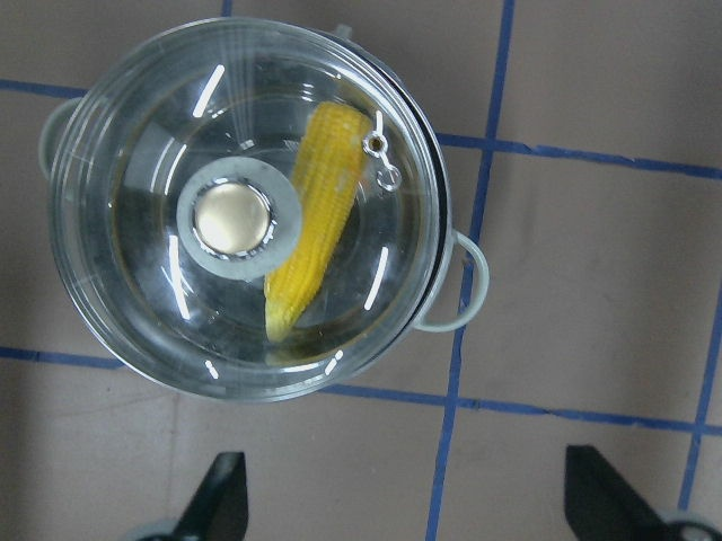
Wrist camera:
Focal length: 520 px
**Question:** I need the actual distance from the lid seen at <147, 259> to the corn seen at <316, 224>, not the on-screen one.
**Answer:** 12.2 centimeters

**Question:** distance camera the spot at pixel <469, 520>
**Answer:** 49.6 centimeters

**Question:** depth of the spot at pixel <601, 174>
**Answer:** 46.7 centimeters

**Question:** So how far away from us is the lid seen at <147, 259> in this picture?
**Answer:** 37.0 centimeters

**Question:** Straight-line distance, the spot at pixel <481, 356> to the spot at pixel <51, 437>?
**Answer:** 40.8 centimeters

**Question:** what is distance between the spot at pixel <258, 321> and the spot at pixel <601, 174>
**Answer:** 32.7 centimeters

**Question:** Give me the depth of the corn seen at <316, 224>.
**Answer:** 37.3 centimeters

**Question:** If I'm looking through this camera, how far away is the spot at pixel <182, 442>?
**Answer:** 48.6 centimeters

